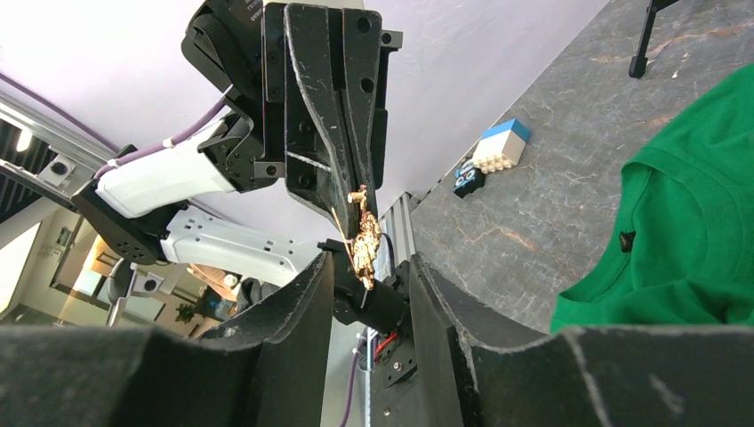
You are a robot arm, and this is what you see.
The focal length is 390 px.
Question: Would the gripper still be short of the green garment at (686, 213) after advancing 18 cm in the direction it points? True or false?
Answer: False.

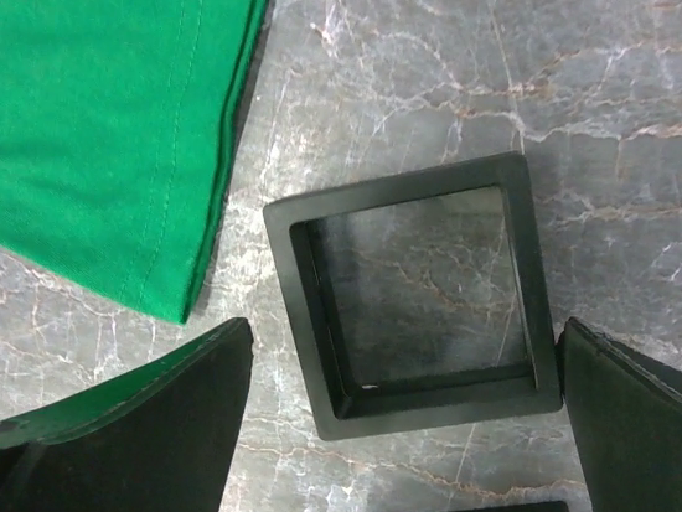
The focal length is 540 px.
Question: Would the gripper still be short of the green garment at (66, 72) after advancing 10 cm in the direction it points? True or false?
Answer: False.

